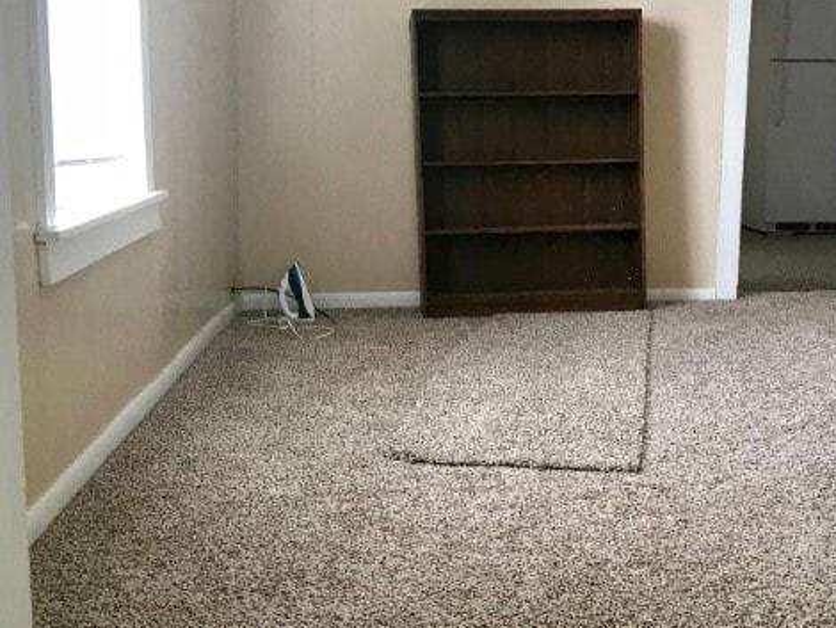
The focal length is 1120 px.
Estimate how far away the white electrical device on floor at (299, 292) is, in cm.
440.6
